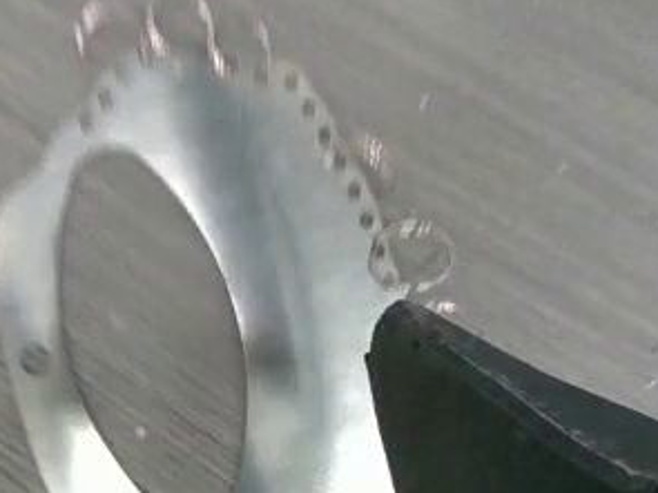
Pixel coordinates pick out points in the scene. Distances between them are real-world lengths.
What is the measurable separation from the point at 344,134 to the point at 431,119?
0.087ft

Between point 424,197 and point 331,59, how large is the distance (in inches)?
2.01

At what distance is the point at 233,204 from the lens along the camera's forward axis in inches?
11.56

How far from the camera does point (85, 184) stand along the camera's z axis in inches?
11.39

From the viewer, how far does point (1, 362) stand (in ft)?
0.91

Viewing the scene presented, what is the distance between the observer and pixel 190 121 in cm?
29.6

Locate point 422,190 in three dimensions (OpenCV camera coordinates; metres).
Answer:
(0.026, -0.017, 0.301)

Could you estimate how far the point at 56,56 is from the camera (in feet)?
0.97

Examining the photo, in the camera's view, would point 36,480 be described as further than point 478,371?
Yes

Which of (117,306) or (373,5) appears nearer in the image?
(117,306)

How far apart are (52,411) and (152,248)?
0.06 m

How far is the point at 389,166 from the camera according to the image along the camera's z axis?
301 mm

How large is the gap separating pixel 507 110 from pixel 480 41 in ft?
0.08

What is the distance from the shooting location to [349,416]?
0.945 feet

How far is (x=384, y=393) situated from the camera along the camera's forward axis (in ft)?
0.49

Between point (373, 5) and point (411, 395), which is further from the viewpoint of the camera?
point (373, 5)

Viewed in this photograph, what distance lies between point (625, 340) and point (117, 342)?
145 millimetres

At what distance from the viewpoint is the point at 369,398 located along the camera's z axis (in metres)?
0.29

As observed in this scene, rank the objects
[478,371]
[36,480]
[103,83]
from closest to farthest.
[478,371] → [36,480] → [103,83]

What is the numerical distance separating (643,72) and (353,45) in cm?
8.6

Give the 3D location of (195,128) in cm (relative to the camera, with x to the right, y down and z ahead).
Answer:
(-4.1, -3.6, 29.6)

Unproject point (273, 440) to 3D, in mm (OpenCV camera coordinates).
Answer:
(-17, 56, 284)

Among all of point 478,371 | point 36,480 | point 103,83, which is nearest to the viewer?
point 478,371
